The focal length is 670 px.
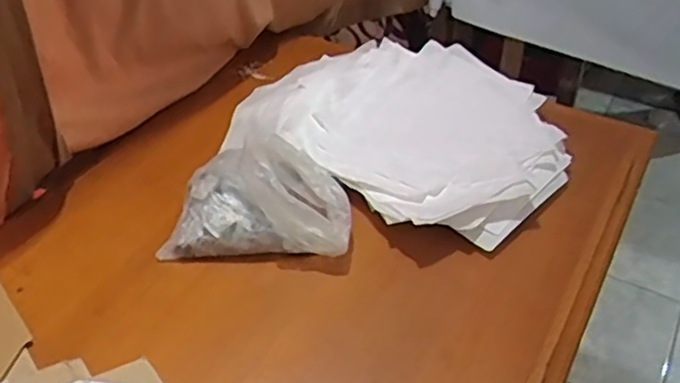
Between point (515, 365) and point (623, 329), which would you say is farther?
point (623, 329)

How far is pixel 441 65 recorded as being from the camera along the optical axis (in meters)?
1.180

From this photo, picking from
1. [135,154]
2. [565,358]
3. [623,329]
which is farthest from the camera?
[623,329]

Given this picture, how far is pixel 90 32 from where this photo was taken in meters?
1.005

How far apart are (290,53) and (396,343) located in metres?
0.701

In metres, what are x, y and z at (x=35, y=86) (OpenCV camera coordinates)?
(-0.402, -0.138, 0.877)

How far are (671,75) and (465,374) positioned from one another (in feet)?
3.079

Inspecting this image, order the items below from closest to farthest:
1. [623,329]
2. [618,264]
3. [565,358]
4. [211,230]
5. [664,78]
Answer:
[565,358], [211,230], [664,78], [623,329], [618,264]

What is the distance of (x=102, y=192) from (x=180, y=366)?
0.333 meters

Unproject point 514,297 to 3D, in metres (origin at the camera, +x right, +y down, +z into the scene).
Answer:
(0.234, 0.142, 0.900)

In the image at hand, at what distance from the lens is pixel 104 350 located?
32.14 inches

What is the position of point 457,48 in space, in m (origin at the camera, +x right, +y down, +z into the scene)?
(0.212, -0.257, 1.205)

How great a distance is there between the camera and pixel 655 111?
2.531 meters

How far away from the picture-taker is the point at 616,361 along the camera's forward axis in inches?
65.79

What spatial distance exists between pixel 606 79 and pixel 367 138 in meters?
1.720

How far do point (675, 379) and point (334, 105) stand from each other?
1206 mm

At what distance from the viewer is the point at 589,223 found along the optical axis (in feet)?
3.384

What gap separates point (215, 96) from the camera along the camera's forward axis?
1.197 meters

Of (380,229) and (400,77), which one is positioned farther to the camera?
(400,77)

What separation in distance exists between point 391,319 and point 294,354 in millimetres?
130

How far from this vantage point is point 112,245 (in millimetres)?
919

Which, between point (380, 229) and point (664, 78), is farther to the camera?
point (664, 78)

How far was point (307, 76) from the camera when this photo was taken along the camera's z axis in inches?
46.15
